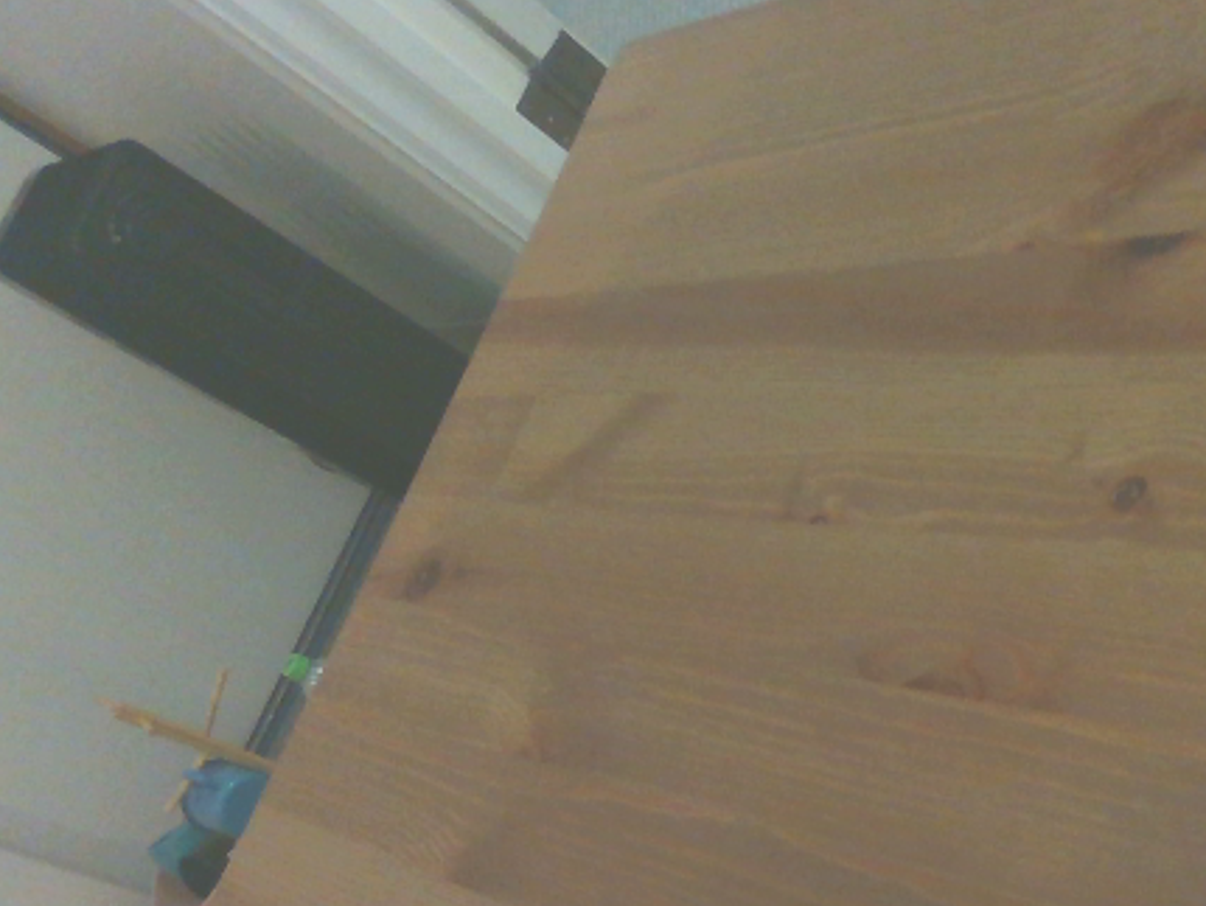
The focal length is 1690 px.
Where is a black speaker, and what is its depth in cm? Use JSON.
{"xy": [119, 239], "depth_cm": 199.4}
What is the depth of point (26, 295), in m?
2.280
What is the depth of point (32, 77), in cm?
210.8
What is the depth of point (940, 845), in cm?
42.4
